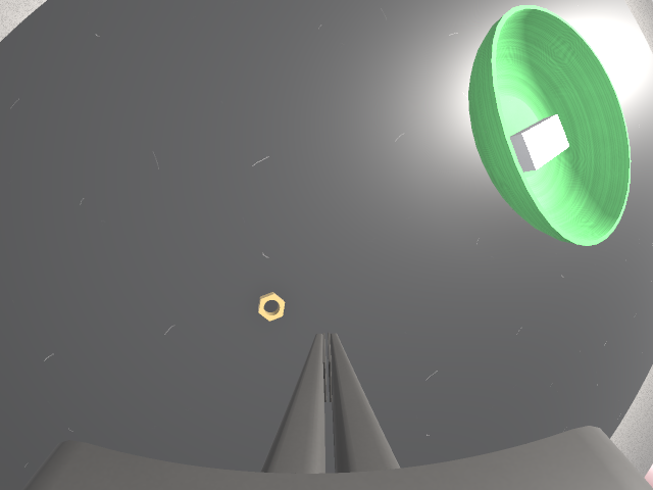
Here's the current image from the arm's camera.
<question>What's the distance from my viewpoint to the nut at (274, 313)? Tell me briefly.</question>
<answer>It's 17.5 cm away.</answer>
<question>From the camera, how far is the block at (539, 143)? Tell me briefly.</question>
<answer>Roughly 20.1 cm.</answer>
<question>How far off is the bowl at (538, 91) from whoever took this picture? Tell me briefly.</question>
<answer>I'd estimate 21.6 cm.</answer>
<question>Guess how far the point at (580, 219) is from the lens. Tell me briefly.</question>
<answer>I'd estimate 19.7 cm.</answer>
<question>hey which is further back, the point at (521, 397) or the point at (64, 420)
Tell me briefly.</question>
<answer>Farther: the point at (521, 397)</answer>
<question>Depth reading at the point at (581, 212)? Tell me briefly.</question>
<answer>About 20.1 cm from the camera.</answer>
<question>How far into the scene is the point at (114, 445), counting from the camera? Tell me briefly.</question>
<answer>Looks like 15.6 cm.</answer>
